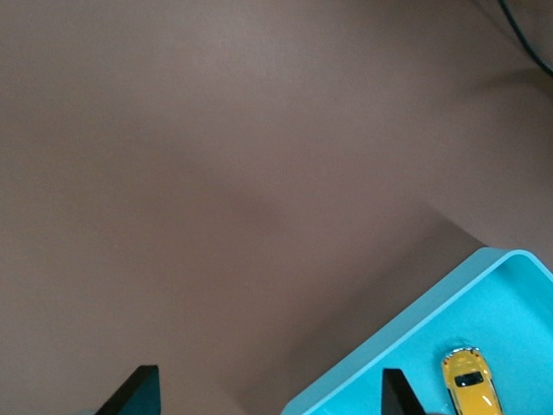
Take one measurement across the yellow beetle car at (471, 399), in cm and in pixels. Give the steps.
Actual span: about 4.3 cm
Edge pixels: (454, 405), (495, 391)
Apparent span = sqrt((495 - 454)^2 + (405 - 391)^2) = 43 px
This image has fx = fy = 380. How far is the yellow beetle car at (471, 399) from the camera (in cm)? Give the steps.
Distance from the camera = focal length * actual span / apparent span = 380 * 4.3 / 43 = 38.0 cm
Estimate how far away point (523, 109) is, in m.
0.366
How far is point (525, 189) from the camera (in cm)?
37.5
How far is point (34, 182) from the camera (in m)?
0.496
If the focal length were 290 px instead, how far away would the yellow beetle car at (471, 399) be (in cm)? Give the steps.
Distance from the camera = focal length * actual span / apparent span = 290 * 4.3 / 43 = 29.0 cm
